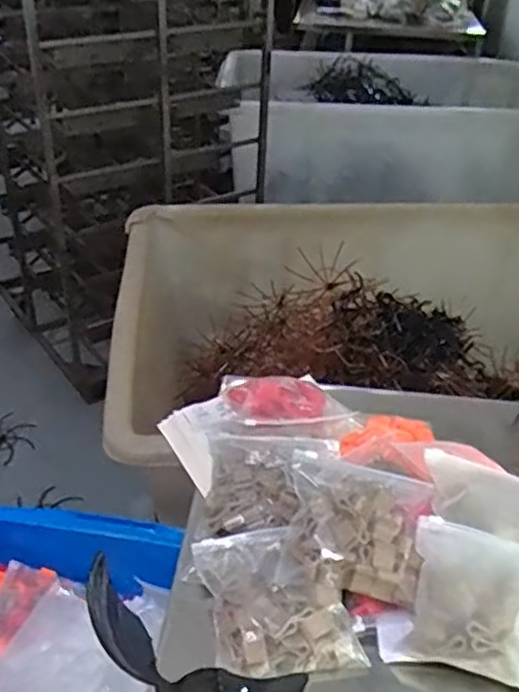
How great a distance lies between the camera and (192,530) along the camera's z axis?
0.72 meters

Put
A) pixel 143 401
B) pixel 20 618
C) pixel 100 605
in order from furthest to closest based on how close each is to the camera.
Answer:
pixel 143 401, pixel 20 618, pixel 100 605

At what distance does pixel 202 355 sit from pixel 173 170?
612mm

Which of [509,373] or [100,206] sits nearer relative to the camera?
[509,373]

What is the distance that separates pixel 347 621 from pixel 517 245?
4.399 feet

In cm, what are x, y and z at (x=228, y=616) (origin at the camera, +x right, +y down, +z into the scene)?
(-2.9, 25.1, 63.5)

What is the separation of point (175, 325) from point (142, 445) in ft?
2.06

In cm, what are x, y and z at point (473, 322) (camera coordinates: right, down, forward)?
(55.2, -5.9, 181.5)

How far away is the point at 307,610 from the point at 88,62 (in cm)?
159.7

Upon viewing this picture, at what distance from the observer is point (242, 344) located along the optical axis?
176.3 centimetres

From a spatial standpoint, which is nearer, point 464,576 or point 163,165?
point 464,576

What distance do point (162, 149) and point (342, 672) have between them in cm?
156.3

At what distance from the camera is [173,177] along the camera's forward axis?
2057mm

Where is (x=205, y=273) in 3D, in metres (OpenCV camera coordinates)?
(-0.131, -0.174, 1.699)

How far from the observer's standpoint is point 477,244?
1.75 meters

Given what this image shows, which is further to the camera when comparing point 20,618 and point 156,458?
point 156,458

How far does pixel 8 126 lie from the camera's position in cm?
226.7

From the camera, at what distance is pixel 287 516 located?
2.336ft

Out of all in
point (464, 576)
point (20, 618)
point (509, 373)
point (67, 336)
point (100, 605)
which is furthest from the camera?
point (67, 336)

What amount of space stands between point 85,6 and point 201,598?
1760mm

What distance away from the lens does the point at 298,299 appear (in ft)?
5.32

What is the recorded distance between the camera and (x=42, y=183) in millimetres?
2162

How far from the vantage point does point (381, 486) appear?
73.1 centimetres
